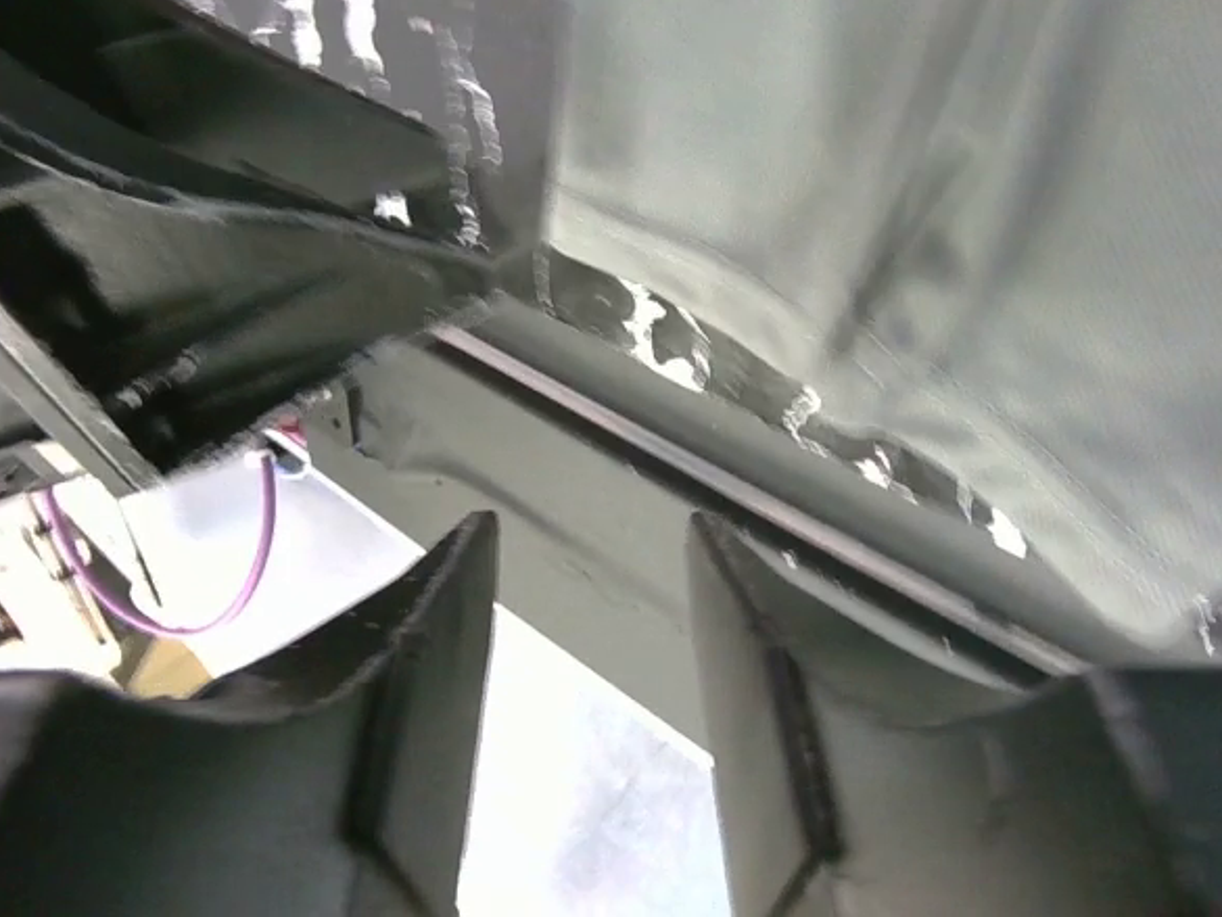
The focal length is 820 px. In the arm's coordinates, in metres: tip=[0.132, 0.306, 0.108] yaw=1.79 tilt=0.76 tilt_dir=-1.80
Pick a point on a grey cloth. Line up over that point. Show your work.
Grey cloth: at (936, 155)
Going straight down, the gripper lands at: (840, 342)
Offset right in the image ≈ 0.015 m
Offset up in the image ≈ 0.050 m
Image right, in the arm's axes = (cos(yaw), sin(yaw)) = (cos(1.79), sin(1.79)) = (-0.217, 0.976)
Image up, in the arm's axes = (-sin(yaw), cos(yaw)) = (-0.976, -0.217)
Move = offset right × image right + offset up × image up = 0.015 × (-0.217, 0.976) + 0.050 × (-0.976, -0.217) = (-0.052, 0.004) m
Goal = tip + move = (0.132, 0.306) + (-0.052, 0.004) = (0.080, 0.310) m
Length of the move = √((-0.052)² + 0.004²) = 0.052 m
Lined up already (within 0.02 m)? 0.052 ≥ 0.02, so no
